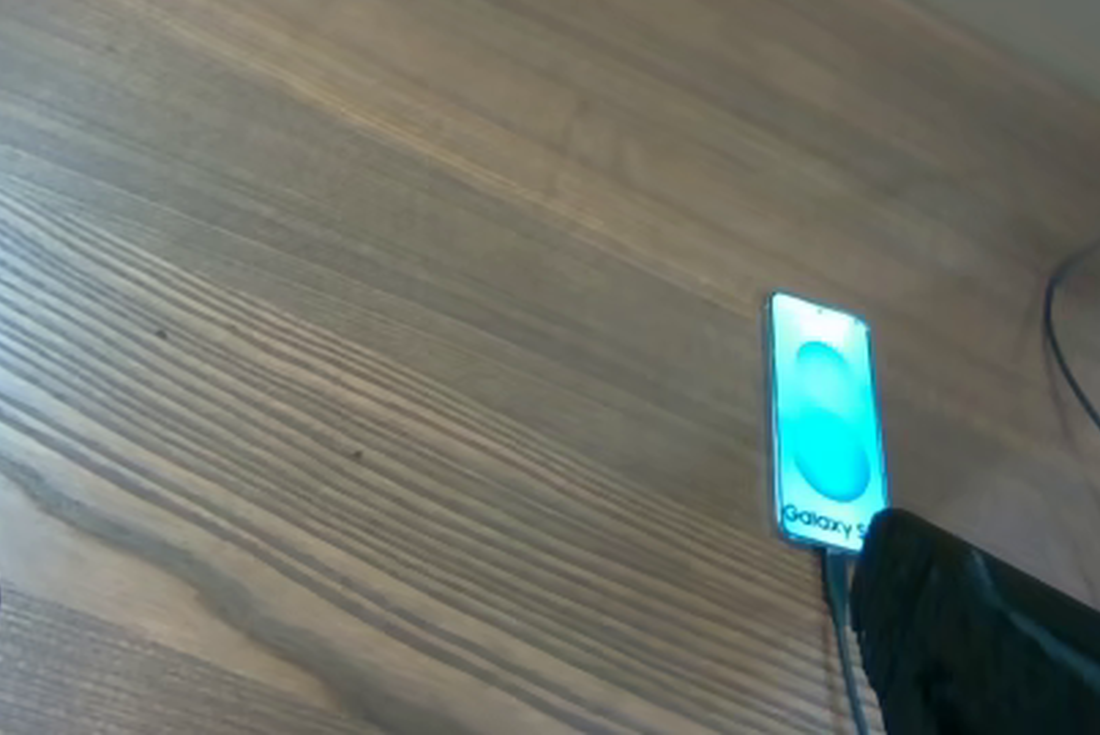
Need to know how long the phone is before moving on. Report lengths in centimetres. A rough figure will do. 14 centimeters.
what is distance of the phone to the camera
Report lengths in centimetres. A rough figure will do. 48 centimeters.
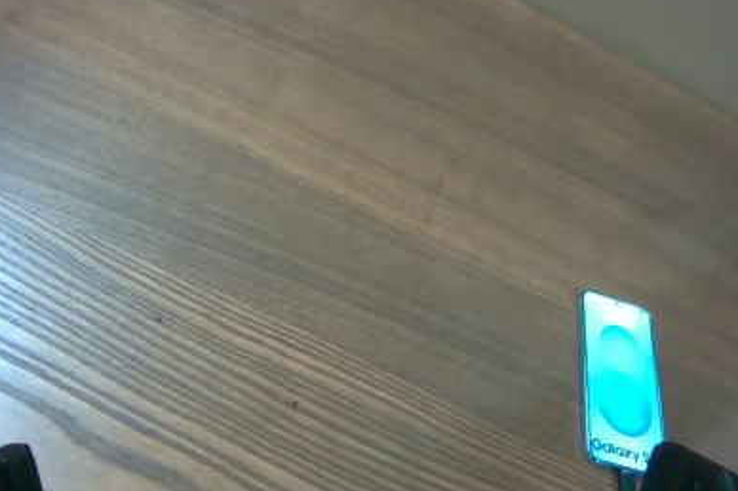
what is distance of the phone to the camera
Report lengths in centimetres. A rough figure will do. 48 centimeters.
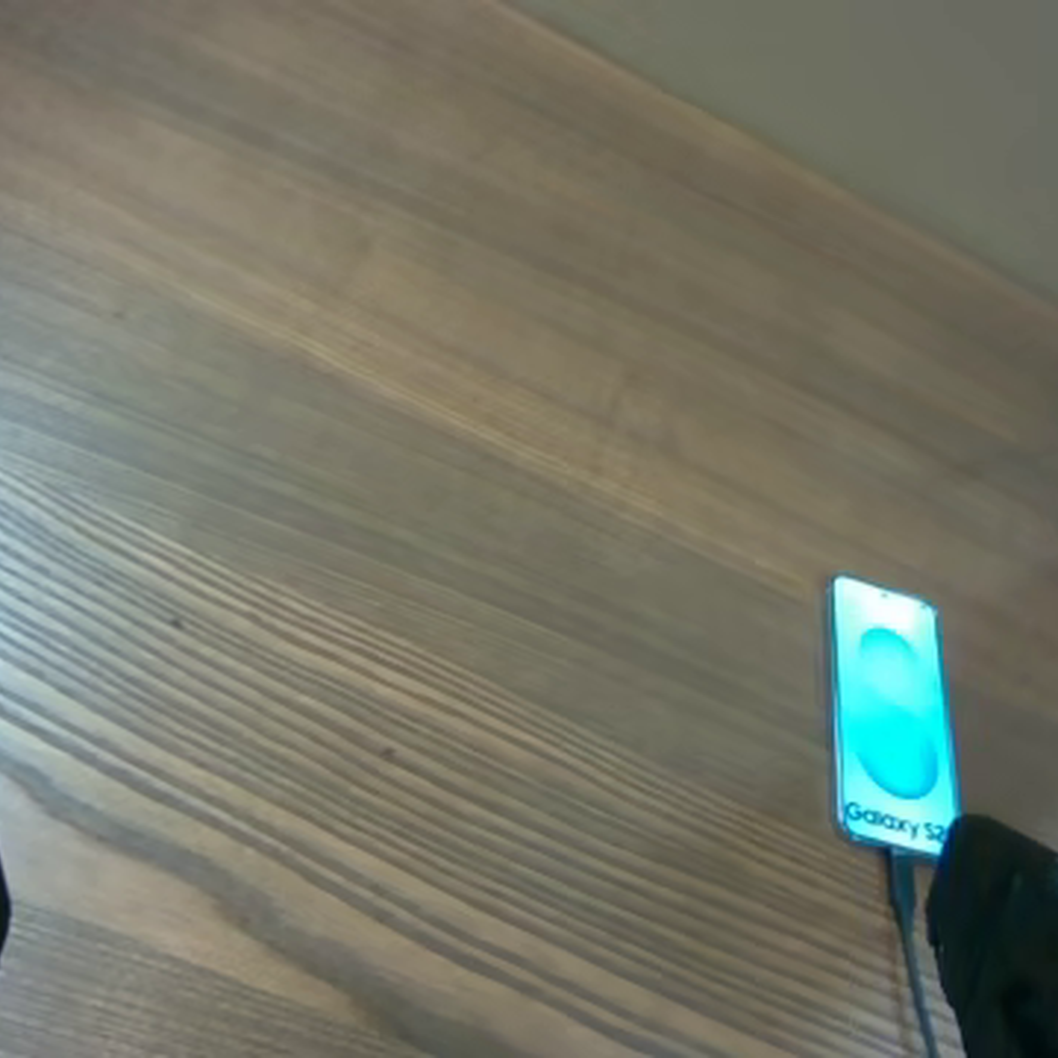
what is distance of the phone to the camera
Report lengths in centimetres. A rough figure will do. 48 centimeters.
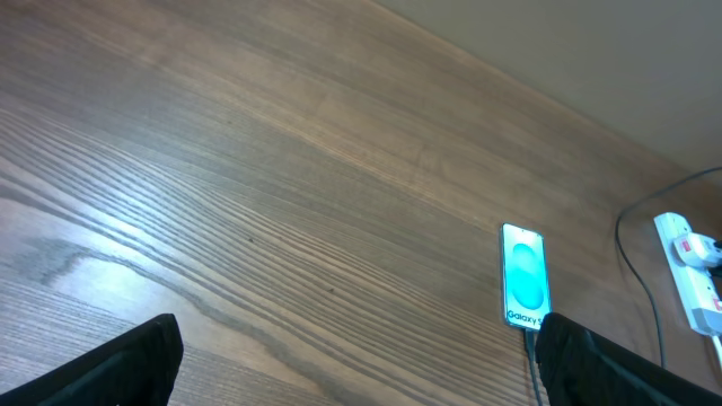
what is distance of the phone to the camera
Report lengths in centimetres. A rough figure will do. 49 centimeters.
